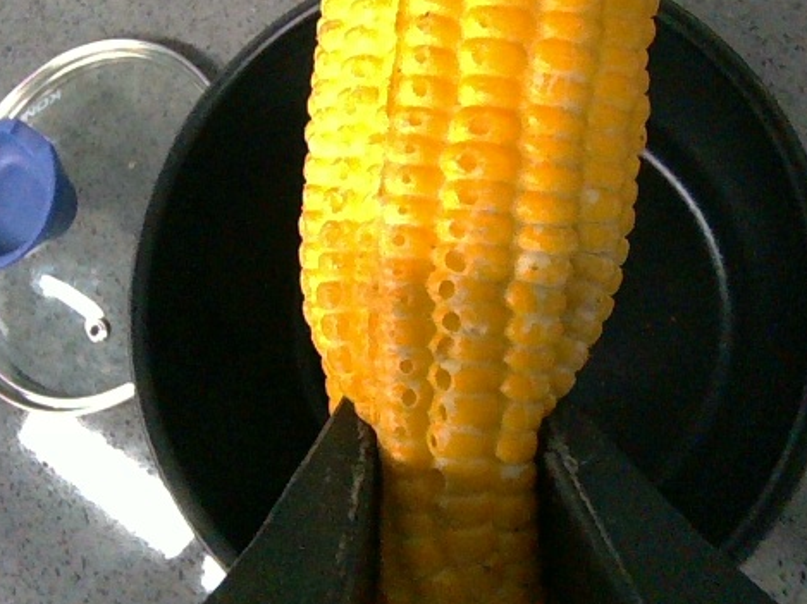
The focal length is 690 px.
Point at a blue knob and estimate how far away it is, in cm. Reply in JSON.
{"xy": [7, 195], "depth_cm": 24.3}
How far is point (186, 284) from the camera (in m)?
0.188
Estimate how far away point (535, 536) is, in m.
0.084
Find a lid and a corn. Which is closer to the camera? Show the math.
Lid: pixel (45, 191), depth ≈ 23.8 cm
Corn: pixel (479, 105), depth ≈ 8.2 cm
Compare the depths: 8.2 < 23.8
Answer: corn
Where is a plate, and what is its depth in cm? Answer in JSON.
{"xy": [708, 375], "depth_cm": 19.9}
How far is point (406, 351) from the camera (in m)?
0.081
